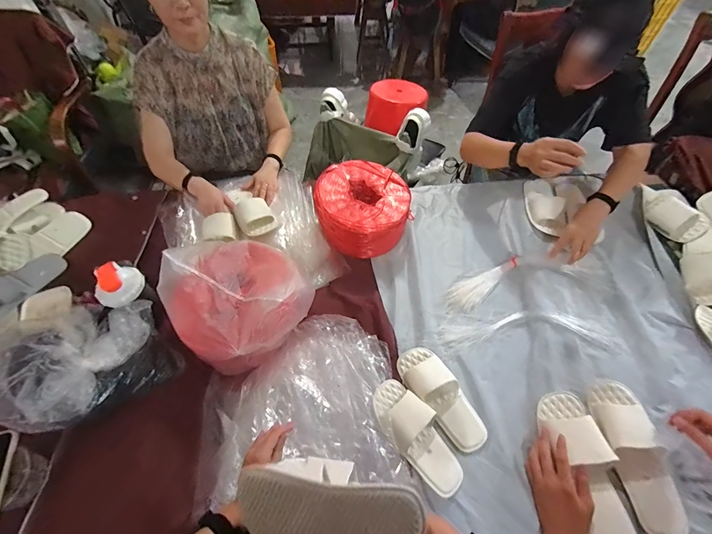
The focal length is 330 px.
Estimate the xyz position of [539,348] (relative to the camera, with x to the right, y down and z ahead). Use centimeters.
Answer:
(42.7, 18.9, 77.3)

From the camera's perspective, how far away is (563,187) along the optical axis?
1012mm

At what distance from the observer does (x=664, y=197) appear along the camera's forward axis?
0.922 meters

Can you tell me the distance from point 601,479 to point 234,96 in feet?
4.236

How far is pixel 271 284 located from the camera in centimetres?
71.5

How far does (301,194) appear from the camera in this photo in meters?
1.020

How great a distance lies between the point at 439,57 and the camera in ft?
7.143

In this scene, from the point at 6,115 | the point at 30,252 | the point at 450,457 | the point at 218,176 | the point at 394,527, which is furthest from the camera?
the point at 6,115

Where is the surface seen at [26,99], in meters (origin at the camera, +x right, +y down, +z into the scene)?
(-1.331, -0.677, 1.307)

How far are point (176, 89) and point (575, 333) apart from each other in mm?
1231

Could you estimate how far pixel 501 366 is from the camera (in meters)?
0.765

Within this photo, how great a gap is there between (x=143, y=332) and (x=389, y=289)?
1.878 ft

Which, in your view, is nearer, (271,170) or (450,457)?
(450,457)

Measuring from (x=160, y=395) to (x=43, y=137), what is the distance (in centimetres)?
135.2

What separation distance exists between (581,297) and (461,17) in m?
2.037

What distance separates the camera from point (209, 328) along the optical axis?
65.7 centimetres

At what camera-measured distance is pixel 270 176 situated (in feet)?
3.444

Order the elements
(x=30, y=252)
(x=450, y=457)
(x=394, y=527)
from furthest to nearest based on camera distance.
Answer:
(x=30, y=252) > (x=450, y=457) > (x=394, y=527)

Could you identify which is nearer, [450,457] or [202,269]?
[450,457]

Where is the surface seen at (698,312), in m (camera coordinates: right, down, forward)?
(0.798, 0.107, 0.773)

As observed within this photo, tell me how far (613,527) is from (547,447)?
0.141 meters

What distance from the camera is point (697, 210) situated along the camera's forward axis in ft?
2.839
